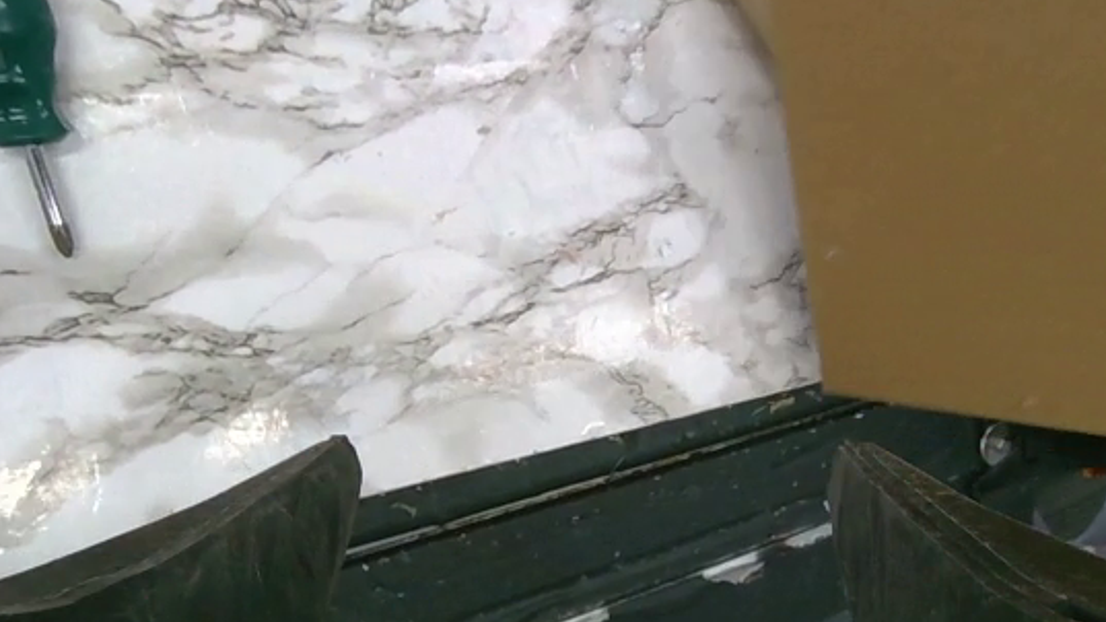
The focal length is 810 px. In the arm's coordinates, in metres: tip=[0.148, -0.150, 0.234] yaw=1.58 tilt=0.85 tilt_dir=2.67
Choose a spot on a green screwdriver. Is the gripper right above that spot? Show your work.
Green screwdriver: pixel (11, 21)
Going straight down, the gripper lands at: (375, 340)
Error right in the picture ≈ -0.110 m
Error up in the picture ≈ 0.110 m
Picture right, in the arm's axes = (cos(yaw), sin(yaw)) = (cos(1.58), sin(1.58)) = (-0.009, 1.000)
Picture up, in the arm's axes = (-sin(yaw), cos(yaw)) = (-1.000, -0.009)
Move = error right * picture right + error up * picture up = -0.110 * (-0.009, 1.000) + 0.110 * (-1.000, -0.009) = (-0.109, -0.111) m
Target = tip + move = (0.148, -0.150) + (-0.109, -0.111) = (0.039, -0.261) m
Distance to move = sqrt((-0.109)^2 + (-0.111)^2) = 0.156 m
Lined up (within 0.02 m)? 0.156 >= 0.02, so no
